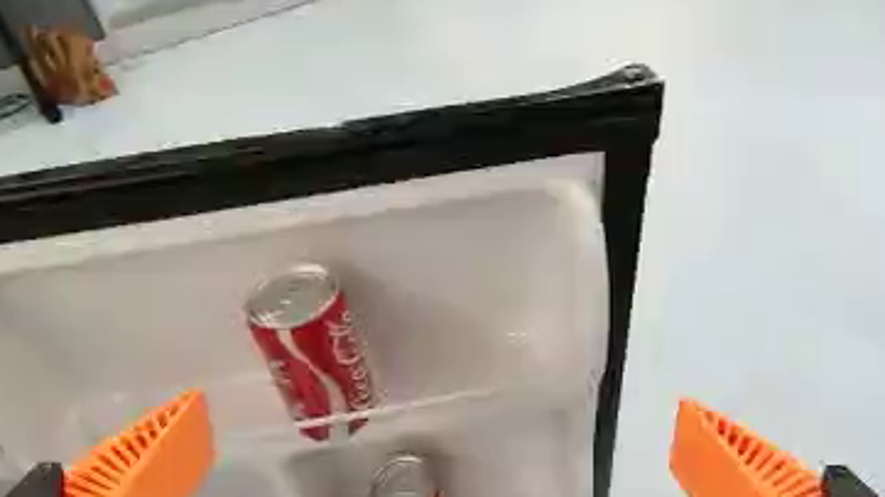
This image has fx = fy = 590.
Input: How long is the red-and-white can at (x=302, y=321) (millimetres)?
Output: approximately 90 millimetres
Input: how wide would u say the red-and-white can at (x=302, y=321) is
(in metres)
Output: approximately 0.051 metres
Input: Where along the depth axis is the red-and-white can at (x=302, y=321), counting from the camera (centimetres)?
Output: approximately 31.0 centimetres
